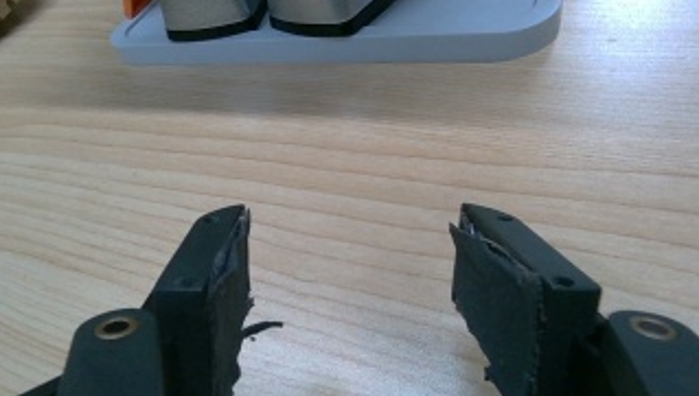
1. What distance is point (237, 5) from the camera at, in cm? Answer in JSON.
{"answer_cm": 22.9}
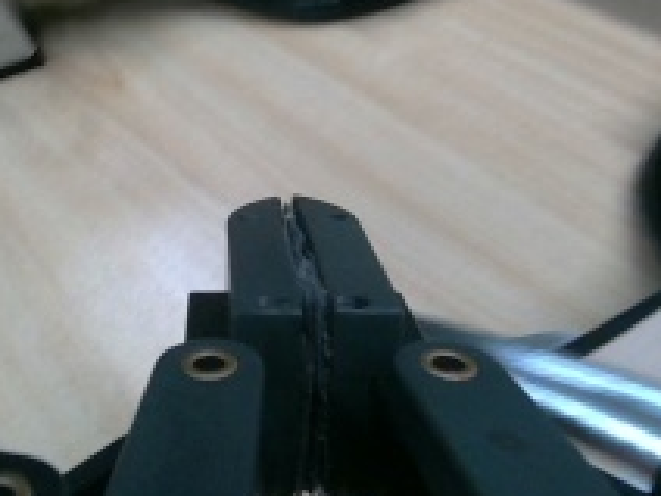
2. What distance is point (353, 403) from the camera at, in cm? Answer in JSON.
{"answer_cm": 7.9}
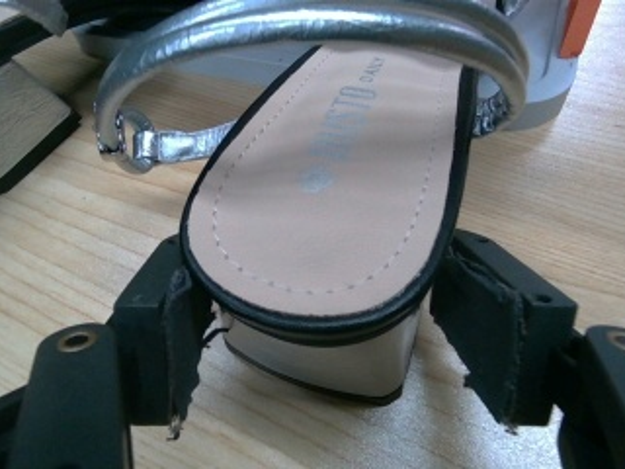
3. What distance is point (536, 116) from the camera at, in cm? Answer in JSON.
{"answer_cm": 15.6}
